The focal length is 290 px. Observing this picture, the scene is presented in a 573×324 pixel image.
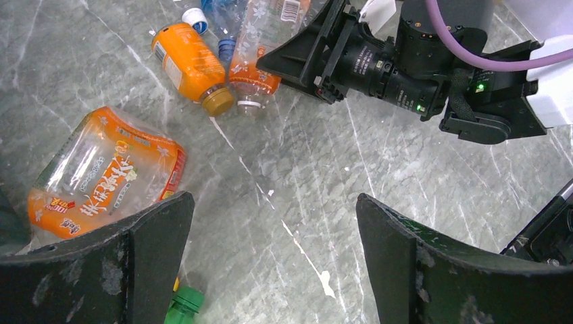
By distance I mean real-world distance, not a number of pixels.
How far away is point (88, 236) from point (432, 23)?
0.253m

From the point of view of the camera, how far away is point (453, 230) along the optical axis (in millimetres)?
409

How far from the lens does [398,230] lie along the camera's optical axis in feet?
0.306

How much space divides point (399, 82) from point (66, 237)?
14.12 inches

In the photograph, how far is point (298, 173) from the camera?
1.291ft

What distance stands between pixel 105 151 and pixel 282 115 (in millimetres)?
223

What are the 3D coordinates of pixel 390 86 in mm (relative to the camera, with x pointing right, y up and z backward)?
(107, 79, -297)

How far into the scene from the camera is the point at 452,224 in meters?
0.412

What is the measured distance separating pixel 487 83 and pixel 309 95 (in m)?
0.213

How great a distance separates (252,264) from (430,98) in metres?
0.269

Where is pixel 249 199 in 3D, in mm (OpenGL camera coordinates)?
(-46, -45, -373)

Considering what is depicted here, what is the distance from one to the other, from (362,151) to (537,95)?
8.36 inches

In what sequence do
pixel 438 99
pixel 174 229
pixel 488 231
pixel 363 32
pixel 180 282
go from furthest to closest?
1. pixel 488 231
2. pixel 180 282
3. pixel 363 32
4. pixel 438 99
5. pixel 174 229

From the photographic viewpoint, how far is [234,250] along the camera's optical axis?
0.353m

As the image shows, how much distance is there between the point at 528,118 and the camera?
0.249 metres

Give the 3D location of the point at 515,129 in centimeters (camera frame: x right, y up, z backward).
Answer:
(20.9, 3.1, -26.3)

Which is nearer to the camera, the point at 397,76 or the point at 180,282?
the point at 397,76

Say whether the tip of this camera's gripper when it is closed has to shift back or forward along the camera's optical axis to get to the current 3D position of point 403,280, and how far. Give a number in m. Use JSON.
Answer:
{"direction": "back", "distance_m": 0.061}

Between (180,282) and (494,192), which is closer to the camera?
(180,282)

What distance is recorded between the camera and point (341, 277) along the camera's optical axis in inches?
14.40

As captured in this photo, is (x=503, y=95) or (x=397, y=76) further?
(x=397, y=76)

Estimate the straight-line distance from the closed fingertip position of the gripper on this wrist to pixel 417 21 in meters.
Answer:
0.187

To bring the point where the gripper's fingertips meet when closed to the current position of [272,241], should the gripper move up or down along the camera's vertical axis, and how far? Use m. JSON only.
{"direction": "down", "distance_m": 0.079}

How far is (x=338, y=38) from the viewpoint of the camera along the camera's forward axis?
12.36 inches

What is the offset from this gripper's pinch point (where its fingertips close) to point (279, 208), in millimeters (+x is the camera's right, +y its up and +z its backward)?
(-2, -41, -227)

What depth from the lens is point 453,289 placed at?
62 millimetres

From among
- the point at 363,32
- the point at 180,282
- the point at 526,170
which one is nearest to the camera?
the point at 363,32
